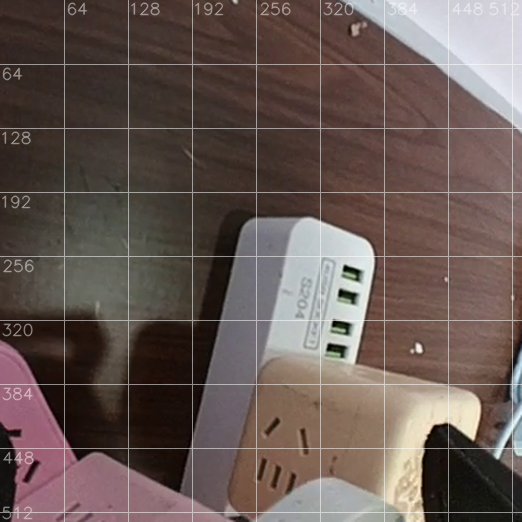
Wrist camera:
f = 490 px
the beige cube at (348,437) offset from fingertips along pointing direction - 2 cm.
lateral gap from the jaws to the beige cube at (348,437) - Right: 3 cm.
